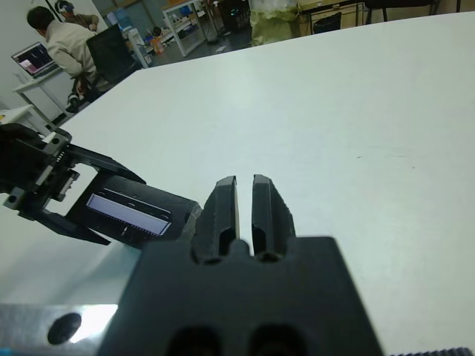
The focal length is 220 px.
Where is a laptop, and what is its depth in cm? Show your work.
Location: (33, 58)
Edge pixels: (25, 49), (43, 74)
Size in the image = √((43 − 25)² + (74 − 49)²) = 31 px
Real size ≈ 28.3 cm
Depth = focal length × real size ÷ size in the image = 220 × 28.3 ÷ 31 = 200.8 cm
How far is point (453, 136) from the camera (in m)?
0.218
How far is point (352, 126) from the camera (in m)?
0.275
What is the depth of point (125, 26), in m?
3.491
